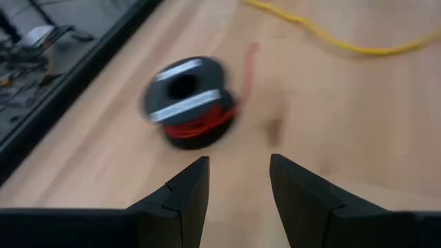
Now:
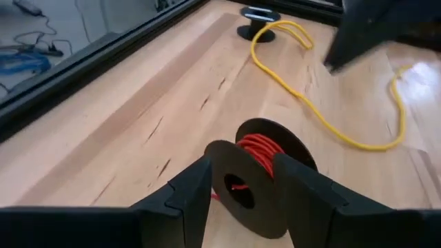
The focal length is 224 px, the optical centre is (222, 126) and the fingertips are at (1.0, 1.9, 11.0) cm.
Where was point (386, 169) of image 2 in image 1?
[421, 71]
